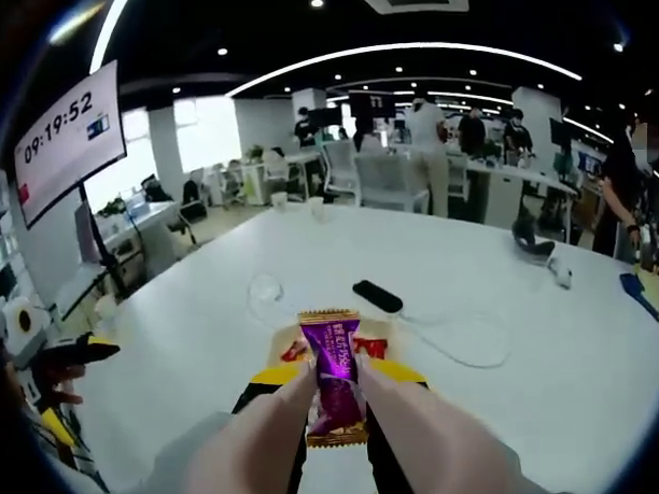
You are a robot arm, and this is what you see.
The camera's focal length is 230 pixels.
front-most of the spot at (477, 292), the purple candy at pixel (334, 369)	the purple candy at pixel (334, 369)
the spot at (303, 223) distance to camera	87.0 centimetres
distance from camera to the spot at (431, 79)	390.3 centimetres
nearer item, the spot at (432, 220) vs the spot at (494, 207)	the spot at (432, 220)
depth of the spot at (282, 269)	58.6 centimetres
